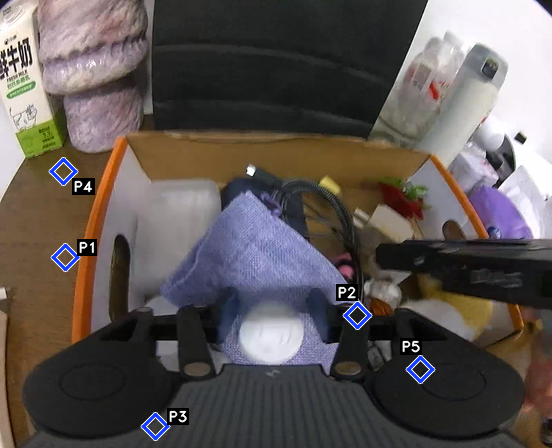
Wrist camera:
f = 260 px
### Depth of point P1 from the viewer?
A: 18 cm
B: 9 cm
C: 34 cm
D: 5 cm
A

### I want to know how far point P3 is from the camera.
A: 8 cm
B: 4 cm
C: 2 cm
B

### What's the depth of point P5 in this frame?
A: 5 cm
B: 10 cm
A

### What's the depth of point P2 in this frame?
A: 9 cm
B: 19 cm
A

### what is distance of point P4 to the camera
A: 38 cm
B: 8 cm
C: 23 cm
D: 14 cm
C

